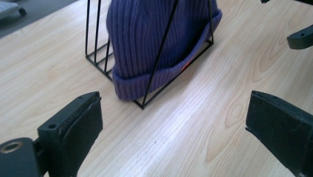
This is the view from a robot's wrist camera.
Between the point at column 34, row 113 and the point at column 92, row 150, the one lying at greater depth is the point at column 34, row 113.
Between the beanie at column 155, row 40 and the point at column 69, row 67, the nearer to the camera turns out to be the beanie at column 155, row 40.
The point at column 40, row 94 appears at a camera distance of 10.4 inches.
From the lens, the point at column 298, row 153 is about 2.6 inches away.
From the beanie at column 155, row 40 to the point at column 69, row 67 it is 7.6 inches.
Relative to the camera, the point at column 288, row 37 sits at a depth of 6.5 inches.
